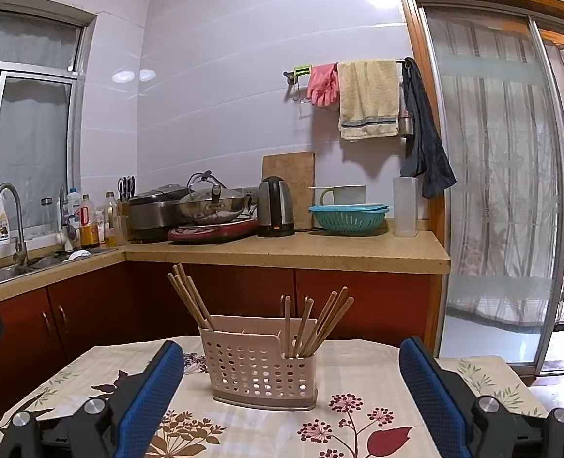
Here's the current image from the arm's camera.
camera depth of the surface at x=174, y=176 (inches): 65
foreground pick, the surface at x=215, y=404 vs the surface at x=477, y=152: surface at x=215, y=404
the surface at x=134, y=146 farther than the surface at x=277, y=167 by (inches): 16
